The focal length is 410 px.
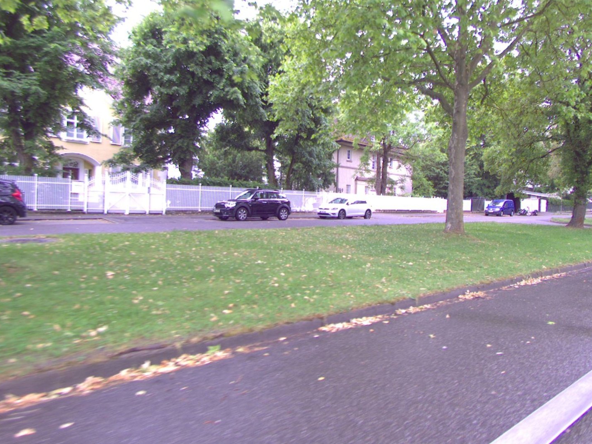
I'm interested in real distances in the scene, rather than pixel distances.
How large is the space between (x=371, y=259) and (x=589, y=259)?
23.4 feet

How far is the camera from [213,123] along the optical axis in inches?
1210

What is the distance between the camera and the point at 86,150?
28.8 meters

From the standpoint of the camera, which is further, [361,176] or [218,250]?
[361,176]

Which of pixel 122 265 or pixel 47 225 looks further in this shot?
pixel 47 225

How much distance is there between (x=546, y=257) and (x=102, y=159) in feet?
92.1

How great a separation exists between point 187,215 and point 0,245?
1448 cm

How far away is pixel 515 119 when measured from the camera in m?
20.4

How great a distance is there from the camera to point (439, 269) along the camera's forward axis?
29.7 ft

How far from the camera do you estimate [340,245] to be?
1110cm

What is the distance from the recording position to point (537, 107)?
69.0 feet

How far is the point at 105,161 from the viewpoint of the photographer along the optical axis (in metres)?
24.2

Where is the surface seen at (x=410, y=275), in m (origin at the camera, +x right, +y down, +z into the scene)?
(2.31, 1.05, 8.27)

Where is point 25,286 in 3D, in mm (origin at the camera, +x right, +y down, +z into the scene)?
(-3589, 825, 5663)

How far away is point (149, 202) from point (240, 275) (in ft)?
55.5

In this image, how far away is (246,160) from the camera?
40131mm

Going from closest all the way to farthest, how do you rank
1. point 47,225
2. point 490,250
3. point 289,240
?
point 289,240, point 490,250, point 47,225

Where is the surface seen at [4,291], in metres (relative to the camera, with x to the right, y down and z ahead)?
(-3.66, 0.84, 5.39)

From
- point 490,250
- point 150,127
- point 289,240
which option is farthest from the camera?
point 150,127

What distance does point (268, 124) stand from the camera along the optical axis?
27.8 meters

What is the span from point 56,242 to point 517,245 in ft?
42.4

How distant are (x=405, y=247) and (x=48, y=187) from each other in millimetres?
16706

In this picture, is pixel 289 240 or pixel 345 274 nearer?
pixel 345 274
